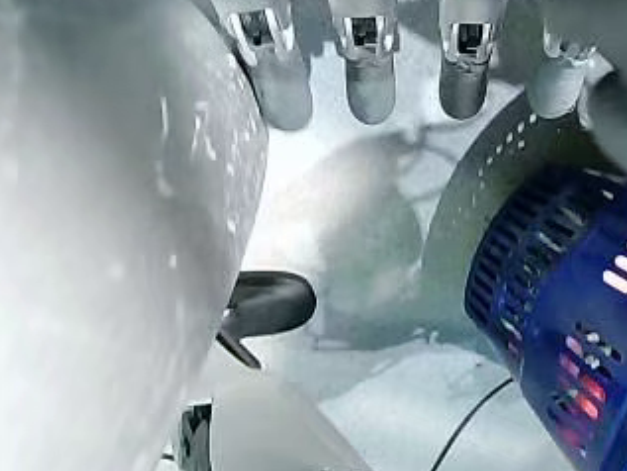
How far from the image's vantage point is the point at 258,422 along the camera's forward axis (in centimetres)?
37.9

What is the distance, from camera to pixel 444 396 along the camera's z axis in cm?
78.3

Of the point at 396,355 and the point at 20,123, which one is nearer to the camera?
the point at 20,123

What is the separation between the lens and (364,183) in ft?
2.134

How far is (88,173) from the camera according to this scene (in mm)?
80

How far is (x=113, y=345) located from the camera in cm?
8.0

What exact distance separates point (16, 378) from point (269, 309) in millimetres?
542

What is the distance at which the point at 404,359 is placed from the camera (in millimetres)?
745

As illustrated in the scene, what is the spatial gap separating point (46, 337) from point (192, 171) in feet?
0.128

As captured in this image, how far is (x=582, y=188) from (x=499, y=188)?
0.481 feet

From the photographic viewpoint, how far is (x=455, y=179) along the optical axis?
665mm

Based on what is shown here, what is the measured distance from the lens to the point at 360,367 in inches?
29.02

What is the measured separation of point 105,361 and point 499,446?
86.2cm

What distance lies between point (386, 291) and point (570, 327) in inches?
10.59

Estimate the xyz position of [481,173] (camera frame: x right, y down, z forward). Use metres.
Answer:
(0.186, -0.069, 0.669)

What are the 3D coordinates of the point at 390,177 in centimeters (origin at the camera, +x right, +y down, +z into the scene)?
(8.2, -6.1, 65.3)

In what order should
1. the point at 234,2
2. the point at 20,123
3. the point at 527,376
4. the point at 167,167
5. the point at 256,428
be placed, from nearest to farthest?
the point at 20,123 → the point at 167,167 → the point at 234,2 → the point at 256,428 → the point at 527,376

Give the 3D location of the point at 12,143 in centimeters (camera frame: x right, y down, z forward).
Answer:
(-2.3, -0.7, 5.4)

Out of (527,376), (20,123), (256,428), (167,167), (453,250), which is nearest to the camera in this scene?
(20,123)

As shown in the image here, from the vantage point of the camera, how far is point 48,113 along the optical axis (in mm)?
57

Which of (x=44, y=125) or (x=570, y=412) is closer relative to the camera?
(x=44, y=125)

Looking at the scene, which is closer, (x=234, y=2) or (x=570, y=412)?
(x=234, y=2)

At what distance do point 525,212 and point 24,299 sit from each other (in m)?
0.564
